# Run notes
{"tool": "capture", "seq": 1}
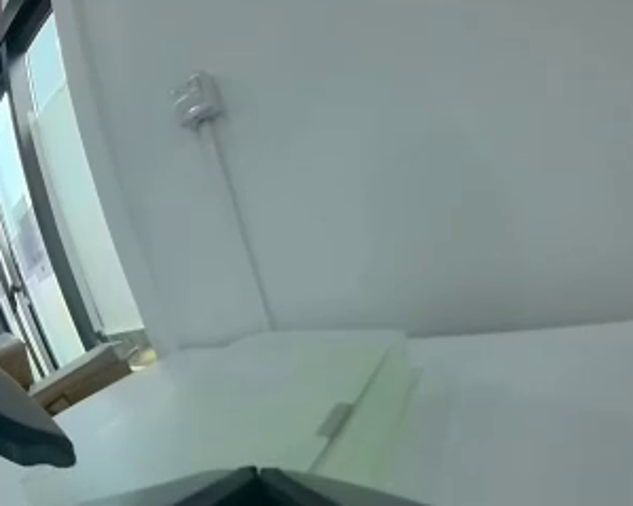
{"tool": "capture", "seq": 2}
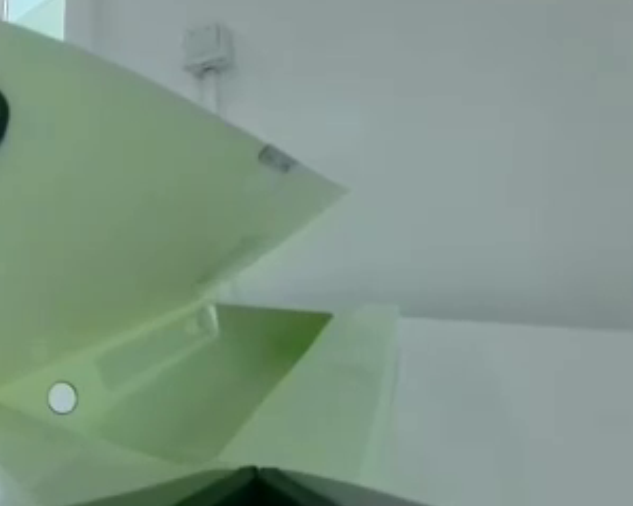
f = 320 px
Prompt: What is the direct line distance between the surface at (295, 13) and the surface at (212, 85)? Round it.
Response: 8 inches

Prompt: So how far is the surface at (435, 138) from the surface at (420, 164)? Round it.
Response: 2 inches

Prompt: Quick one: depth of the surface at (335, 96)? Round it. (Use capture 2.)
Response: 21 inches

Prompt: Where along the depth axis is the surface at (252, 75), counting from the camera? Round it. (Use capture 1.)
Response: 21 inches

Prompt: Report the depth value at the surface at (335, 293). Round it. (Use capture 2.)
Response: 23 inches

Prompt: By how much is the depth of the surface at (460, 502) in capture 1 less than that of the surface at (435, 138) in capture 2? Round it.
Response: 14 inches

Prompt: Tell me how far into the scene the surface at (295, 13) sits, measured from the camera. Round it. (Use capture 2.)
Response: 21 inches

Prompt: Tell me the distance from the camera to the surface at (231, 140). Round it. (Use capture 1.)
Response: 23 inches

